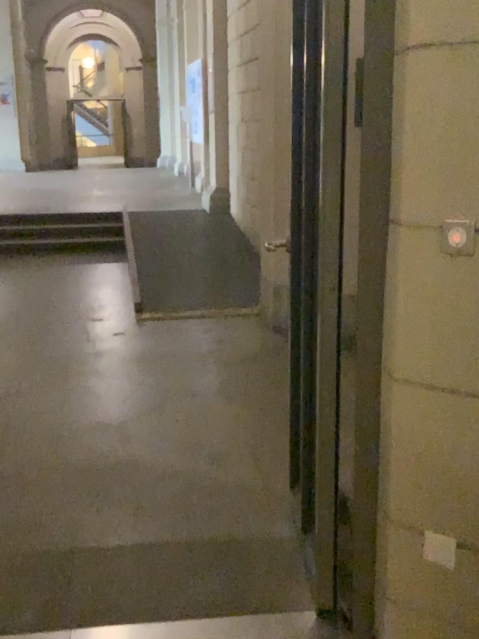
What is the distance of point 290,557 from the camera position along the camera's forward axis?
3.00 metres

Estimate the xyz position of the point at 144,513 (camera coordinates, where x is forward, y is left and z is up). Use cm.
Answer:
(337, 37, -76)

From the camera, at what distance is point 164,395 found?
15.6 feet

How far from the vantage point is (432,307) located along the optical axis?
6.94 feet

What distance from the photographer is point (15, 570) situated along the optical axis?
290cm

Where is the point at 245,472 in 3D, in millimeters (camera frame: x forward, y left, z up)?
(3762, -30, -671)

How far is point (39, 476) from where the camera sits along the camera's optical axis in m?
3.70

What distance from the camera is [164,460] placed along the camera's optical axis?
3.90 meters

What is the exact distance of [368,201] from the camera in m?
2.21

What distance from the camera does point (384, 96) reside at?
83.3 inches

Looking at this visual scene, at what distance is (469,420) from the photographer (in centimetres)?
211

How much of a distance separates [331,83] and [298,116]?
681mm

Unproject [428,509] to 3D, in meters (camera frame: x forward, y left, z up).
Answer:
(2.22, -0.49, -0.49)
